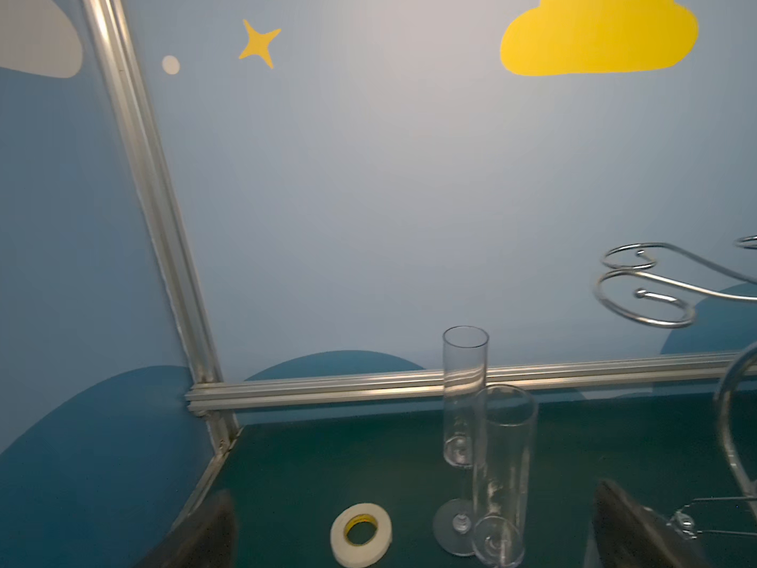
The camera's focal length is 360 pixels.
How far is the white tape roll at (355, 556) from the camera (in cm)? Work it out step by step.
True span ≈ 7.2 cm
Edge pixels: (330, 543), (391, 528)
Apparent span = sqrt((391 - 330)^2 + (543 - 528)^2) = 63 px
Distance = focal length * true span / apparent span = 360 * 7.2 / 63 = 41.1 cm
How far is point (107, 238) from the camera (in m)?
0.46
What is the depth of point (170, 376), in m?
0.56
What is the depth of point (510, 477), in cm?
25.7
